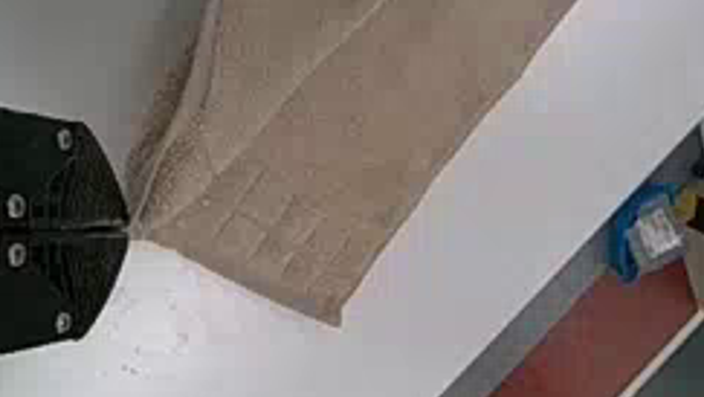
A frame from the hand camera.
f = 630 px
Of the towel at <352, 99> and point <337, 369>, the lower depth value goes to the towel at <352, 99>.
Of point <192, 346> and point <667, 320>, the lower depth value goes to point <192, 346>.
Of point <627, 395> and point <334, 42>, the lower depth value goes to point <334, 42>.
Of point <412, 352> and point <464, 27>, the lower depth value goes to point <464, 27>.
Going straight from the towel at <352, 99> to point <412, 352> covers 23.2cm.
